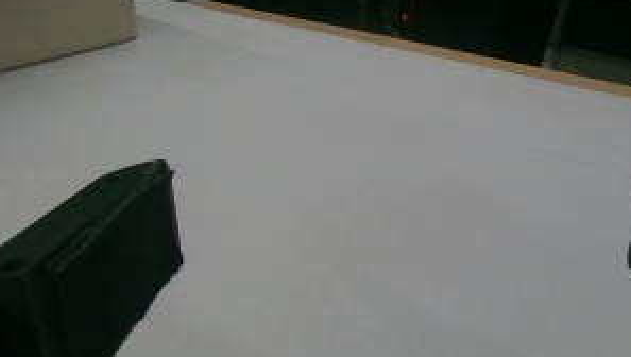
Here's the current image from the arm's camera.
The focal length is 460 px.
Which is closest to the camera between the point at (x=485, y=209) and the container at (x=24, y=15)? point at (x=485, y=209)
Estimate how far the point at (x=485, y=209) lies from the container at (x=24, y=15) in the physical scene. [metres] 0.411
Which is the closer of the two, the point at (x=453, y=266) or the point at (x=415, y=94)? point at (x=453, y=266)
